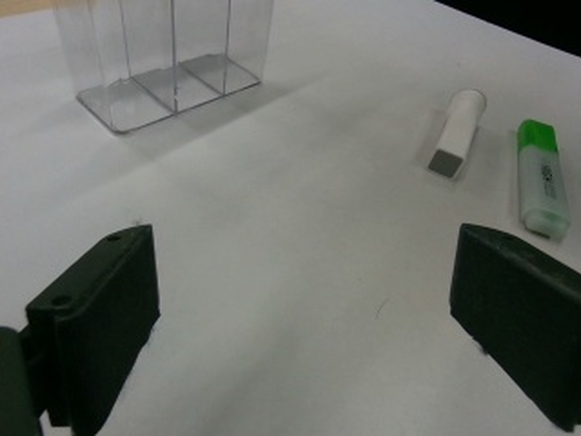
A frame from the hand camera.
Query: Estimate how far from the lens the white stick @ [460, 133] is. Give it in centimetres. Return JSON.
Result: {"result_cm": 26.9}
Query: Between the highlighter @ [545, 177] and point [35, 180], which is at greater depth? Return JSON.
Result: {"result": "highlighter @ [545, 177]"}
Query: What's the distance to point [525, 329] from the camera position? Give it in centimetres. Return JSON.
Result: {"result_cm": 7.9}
Query: Tell me if point [218, 413] is farther away than point [22, 142]. Return JSON.
Result: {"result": false}
Query: What's the distance from my viewpoint to point [115, 138]? Give it in centimetres. Return JSON.
Result: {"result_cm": 23.7}
Query: At what distance from the camera does point [400, 404] appear? Give it in centimetres. Return JSON.
Result: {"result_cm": 15.9}
Query: Depth estimate for point [353, 353], please. Give it in centimetres. Return JSON.
Result: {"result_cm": 17.0}
